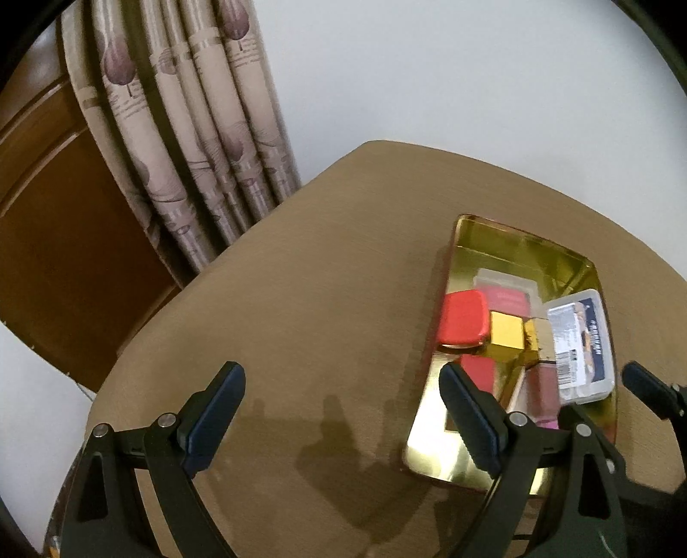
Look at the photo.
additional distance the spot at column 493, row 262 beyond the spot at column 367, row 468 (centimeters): 8.9
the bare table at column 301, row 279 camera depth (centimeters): 27.1
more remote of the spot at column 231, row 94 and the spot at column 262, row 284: spot at column 231, row 94
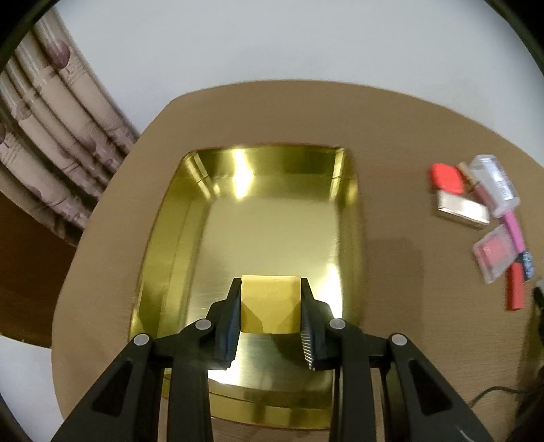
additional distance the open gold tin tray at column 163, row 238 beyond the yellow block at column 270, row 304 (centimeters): 7.5
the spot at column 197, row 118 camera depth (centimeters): 33.5
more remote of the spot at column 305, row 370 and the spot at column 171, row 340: spot at column 305, row 370
